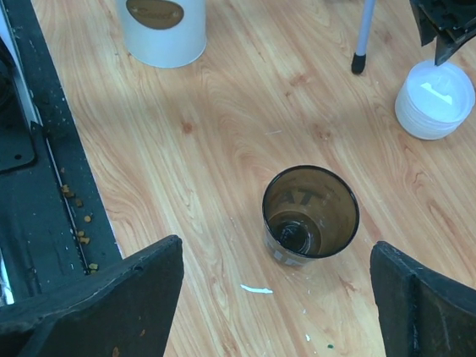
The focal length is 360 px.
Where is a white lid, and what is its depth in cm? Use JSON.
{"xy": [440, 86], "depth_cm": 46.5}
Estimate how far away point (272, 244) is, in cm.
33.1
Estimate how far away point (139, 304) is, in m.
0.106
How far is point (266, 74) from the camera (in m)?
0.493
